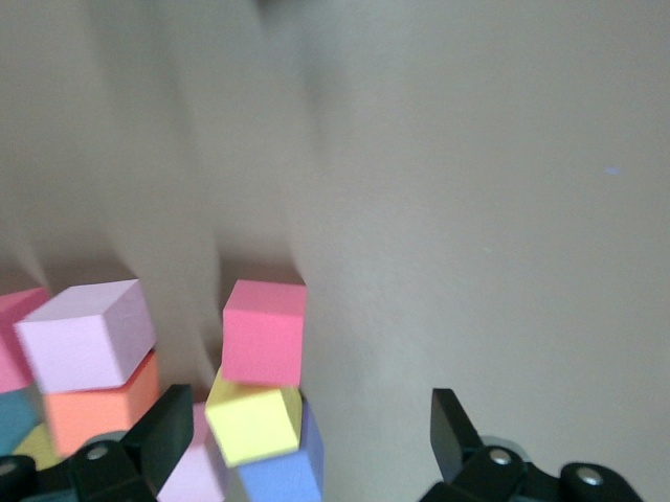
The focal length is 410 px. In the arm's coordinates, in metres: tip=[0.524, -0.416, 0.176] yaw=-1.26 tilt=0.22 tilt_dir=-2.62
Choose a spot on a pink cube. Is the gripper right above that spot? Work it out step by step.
Pink cube: pixel (264, 313)
Spot straight below the gripper: (314, 264)
Error right in the image ≈ -0.036 m
Error up in the image ≈ -0.014 m
Image right, in the arm's axes = (cos(yaw), sin(yaw)) = (cos(-1.26), sin(-1.26)) = (0.306, -0.952)
Image up, in the arm's axes = (-sin(yaw), cos(yaw)) = (0.952, 0.306)
Move = error right × image right + error up × image up = -0.036 × (0.306, -0.952) + (-0.014) × (0.952, 0.306) = (-0.024, 0.030) m
Target = tip + move = (0.524, -0.416) + (-0.024, 0.030) = (0.500, -0.386) m
Distance to move = √((-0.024)² + 0.030²) = 0.038 m
Lined up (within 0.02 m)? 0.038 ≥ 0.02, so no
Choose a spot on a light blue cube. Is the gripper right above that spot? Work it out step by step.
Light blue cube: pixel (287, 478)
Spot straight below the gripper: (314, 264)
Error right in the image ≈ -0.028 m
Error up in the image ≈ -0.157 m
Image right, in the arm's axes = (cos(yaw), sin(yaw)) = (cos(-1.26), sin(-1.26)) = (0.306, -0.952)
Image up, in the arm's axes = (-sin(yaw), cos(yaw)) = (0.952, 0.306)
Move = error right × image right + error up × image up = -0.028 × (0.306, -0.952) + (-0.157) × (0.952, 0.306) = (-0.158, -0.021) m
Target = tip + move = (0.524, -0.416) + (-0.158, -0.021) = (0.366, -0.437) m
Distance to move = √((-0.158)² + (-0.021)²) = 0.159 m
Lined up (within 0.02 m)? 0.159 ≥ 0.02, so no
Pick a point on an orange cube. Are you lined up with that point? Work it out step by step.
Orange cube: pixel (80, 415)
Spot straight below the gripper: (314, 264)
Error right in the image ≈ -0.181 m
Error up in the image ≈ -0.094 m
Image right, in the arm's axes = (cos(yaw), sin(yaw)) = (cos(-1.26), sin(-1.26)) = (0.306, -0.952)
Image up, in the arm's axes = (-sin(yaw), cos(yaw)) = (0.952, 0.306)
Move = error right × image right + error up × image up = -0.181 × (0.306, -0.952) + (-0.094) × (0.952, 0.306) = (-0.145, 0.144) m
Target = tip + move = (0.524, -0.416) + (-0.145, 0.144) = (0.379, -0.272) m
Distance to move = √((-0.145)² + 0.144²) = 0.204 m
Lined up (within 0.02 m)? 0.204 ≥ 0.02, so no
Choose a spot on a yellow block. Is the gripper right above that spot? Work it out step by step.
Yellow block: pixel (254, 420)
Spot straight below the gripper: (314, 264)
Error right in the image ≈ -0.049 m
Error up in the image ≈ -0.100 m
Image right, in the arm's axes = (cos(yaw), sin(yaw)) = (cos(-1.26), sin(-1.26)) = (0.306, -0.952)
Image up, in the arm's axes = (-sin(yaw), cos(yaw)) = (0.952, 0.306)
Move = error right × image right + error up × image up = -0.049 × (0.306, -0.952) + (-0.100) × (0.952, 0.306) = (-0.110, 0.016) m
Target = tip + move = (0.524, -0.416) + (-0.110, 0.016) = (0.414, -0.400) m
Distance to move = √((-0.110)² + 0.016²) = 0.111 m
Lined up (within 0.02 m)? 0.111 ≥ 0.02, so no
